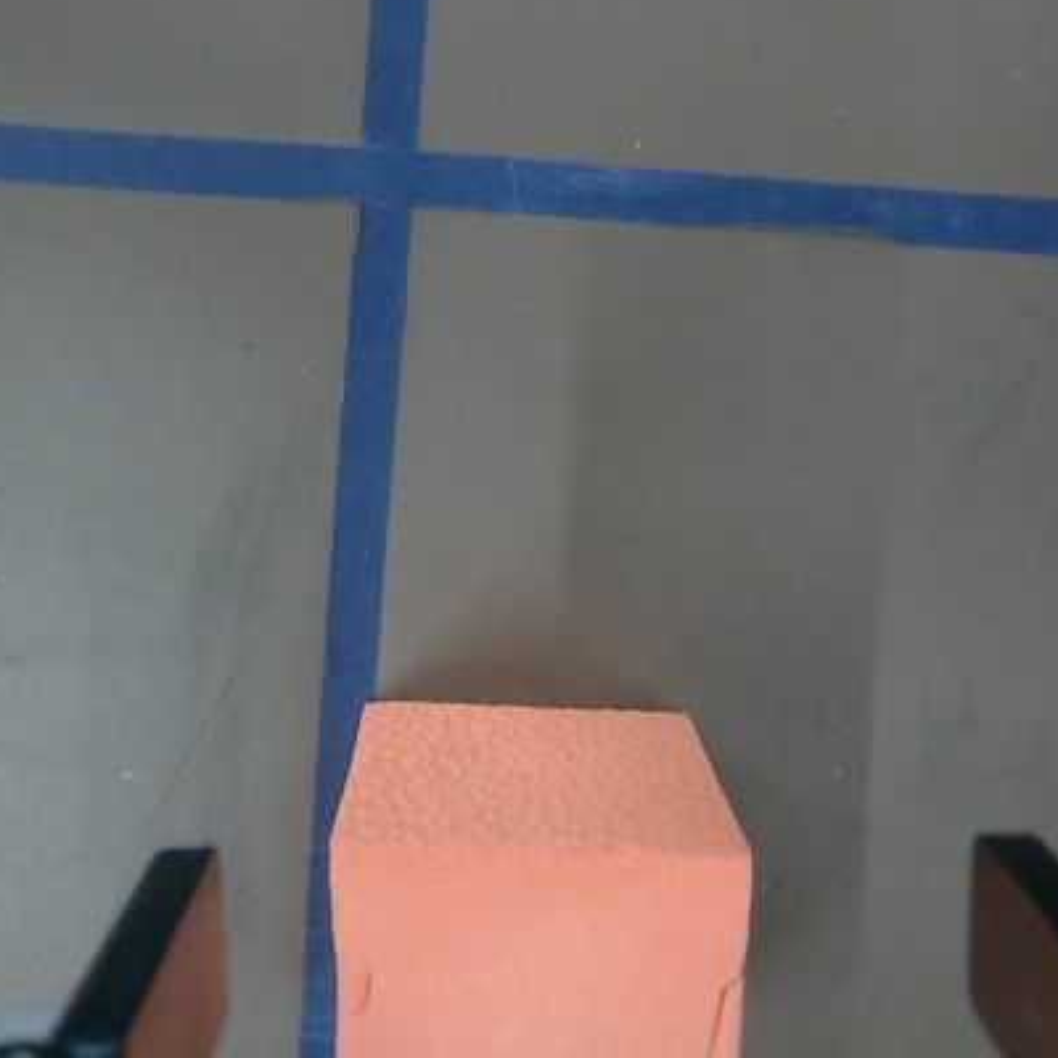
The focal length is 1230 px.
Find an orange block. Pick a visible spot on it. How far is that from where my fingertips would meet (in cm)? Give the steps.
Where the fingertips would meet: pixel (588, 869), depth: about 16.0 cm
Orange block: pixel (540, 866), depth: about 17.0 cm
Forward = object depth - fingertip depth = 17.0 - 16.0 = 1.0 cm
Right of the fingertips: about -0.6 cm
Down from the fingertips: about 0.3 cm
Distance = sqrt(forward^2 + right^2 + down^2) = sqrt(1.0^2 + (-0.6)^2 + 0.3^2) = 1.2 cm
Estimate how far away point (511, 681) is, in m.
0.23
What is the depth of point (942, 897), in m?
0.23
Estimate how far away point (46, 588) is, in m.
0.23
